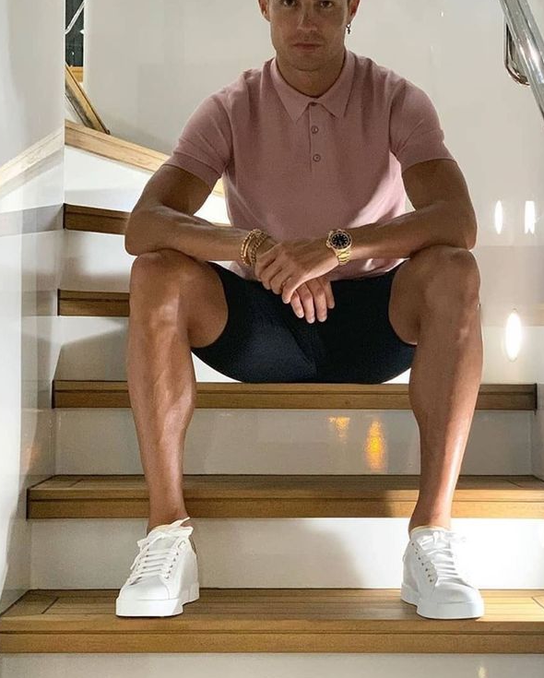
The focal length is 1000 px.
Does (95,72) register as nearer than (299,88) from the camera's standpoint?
No

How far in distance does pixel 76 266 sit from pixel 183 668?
1.12 meters

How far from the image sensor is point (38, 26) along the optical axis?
204cm

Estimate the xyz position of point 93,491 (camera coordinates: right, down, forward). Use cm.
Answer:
(-31, 26, 175)

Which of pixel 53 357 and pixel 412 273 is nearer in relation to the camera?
pixel 412 273

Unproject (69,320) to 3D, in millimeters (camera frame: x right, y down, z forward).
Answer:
(-444, -41, 2213)

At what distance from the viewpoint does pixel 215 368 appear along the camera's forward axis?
1.97 metres

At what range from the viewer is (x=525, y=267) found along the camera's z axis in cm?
211

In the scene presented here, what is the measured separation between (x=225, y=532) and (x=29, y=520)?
0.35 metres

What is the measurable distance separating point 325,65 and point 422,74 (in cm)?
70

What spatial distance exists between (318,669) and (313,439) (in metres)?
0.56

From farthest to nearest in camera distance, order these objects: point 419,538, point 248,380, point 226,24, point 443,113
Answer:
1. point 226,24
2. point 443,113
3. point 248,380
4. point 419,538

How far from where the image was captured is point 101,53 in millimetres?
3291

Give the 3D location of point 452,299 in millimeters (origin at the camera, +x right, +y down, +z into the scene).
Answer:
(302, -66, 1673)

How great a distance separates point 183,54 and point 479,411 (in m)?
1.76

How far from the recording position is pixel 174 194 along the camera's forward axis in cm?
196

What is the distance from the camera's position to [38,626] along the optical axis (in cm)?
154

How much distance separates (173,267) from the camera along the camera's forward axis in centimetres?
174

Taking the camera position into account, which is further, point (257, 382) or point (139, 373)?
point (257, 382)

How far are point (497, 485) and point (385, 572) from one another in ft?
0.90

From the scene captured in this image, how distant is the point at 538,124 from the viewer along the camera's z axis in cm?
196

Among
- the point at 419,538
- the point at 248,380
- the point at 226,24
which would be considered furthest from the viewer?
the point at 226,24

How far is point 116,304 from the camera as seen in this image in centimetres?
222
